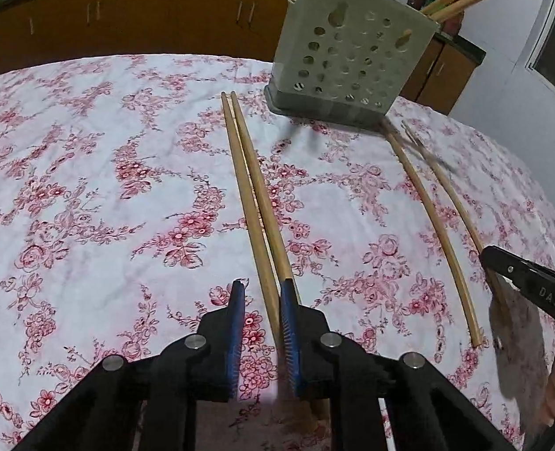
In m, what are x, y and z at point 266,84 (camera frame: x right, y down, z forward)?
(-0.010, -0.153, 0.269)

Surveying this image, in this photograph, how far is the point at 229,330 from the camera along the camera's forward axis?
8.6 centimetres

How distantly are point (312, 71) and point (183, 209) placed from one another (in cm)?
16.4

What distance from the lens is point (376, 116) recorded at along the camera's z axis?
0.265m

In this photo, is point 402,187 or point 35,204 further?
point 402,187

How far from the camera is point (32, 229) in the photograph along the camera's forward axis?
4.45 inches

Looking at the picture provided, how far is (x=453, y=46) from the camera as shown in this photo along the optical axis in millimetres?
1172

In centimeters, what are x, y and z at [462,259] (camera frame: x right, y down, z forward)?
(15.8, 2.9, 19.3)

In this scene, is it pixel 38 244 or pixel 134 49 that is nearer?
pixel 38 244

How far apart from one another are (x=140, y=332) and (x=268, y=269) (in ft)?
0.241

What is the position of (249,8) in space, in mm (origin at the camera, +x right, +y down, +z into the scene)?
(-114, -1021, 976)

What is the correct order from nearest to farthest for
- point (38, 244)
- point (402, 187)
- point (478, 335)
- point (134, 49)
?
point (38, 244), point (478, 335), point (402, 187), point (134, 49)

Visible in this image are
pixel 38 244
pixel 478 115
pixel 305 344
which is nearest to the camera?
pixel 305 344

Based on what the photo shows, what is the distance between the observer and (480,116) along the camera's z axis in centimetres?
135.7

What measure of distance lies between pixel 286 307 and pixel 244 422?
0.187 feet

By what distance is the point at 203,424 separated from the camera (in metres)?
0.090

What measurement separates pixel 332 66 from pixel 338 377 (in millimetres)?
234

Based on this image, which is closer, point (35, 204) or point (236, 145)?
point (35, 204)

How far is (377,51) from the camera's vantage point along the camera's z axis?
0.197 m

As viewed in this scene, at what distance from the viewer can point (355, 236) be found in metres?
0.175

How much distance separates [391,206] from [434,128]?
25.7cm

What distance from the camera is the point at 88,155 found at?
6.19 inches

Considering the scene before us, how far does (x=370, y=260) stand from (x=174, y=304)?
0.119 meters
